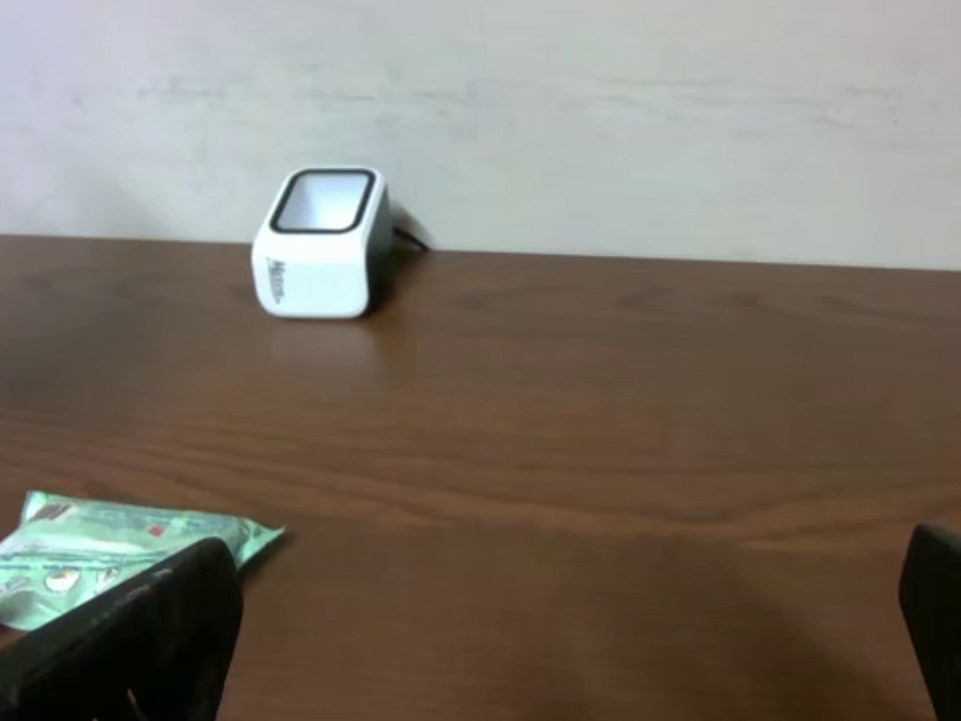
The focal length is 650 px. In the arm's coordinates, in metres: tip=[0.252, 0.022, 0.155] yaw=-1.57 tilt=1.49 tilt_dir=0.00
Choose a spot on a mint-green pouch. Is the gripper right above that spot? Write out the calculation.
Mint-green pouch: at (81, 543)
Where the gripper would land: below the picture
Gap right in the picture: about -0.206 m
Gap up in the picture: about 0.134 m
Picture right, in the arm's axes = (cos(yaw), sin(yaw)) = (cos(-1.57), sin(-1.57)) = (0.001, -1.000)
Picture up, in the arm's axes = (-sin(yaw), cos(yaw)) = (1.000, 0.001)
Move = gap right * picture right + gap up * picture up = -0.206 * (0.001, -1.000) + 0.134 * (1.000, 0.001) = (0.134, 0.206) m
Goal = tip + move = (0.252, 0.022) + (0.134, 0.206) = (0.386, 0.228) m
Length of the move = sqrt(0.134^2 + 0.206^2) = 0.246 m
Lined up (within 0.02 m)? 0.246 >= 0.02, so no
